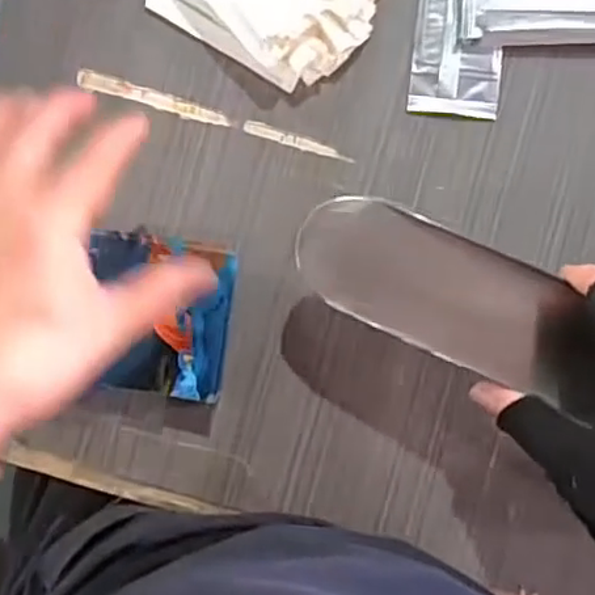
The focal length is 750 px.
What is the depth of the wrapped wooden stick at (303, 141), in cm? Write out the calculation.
Endpoints: (242, 124), (352, 161)
Physical size ~ 6.2 cm
Size in pixels = sqrt((352 - 242)**2 + (161 - 124)**2) = 116 px
Distance from the camera = focal length * physical size / size in pixels = 750 * 6.2 / 116 = 40.1 cm
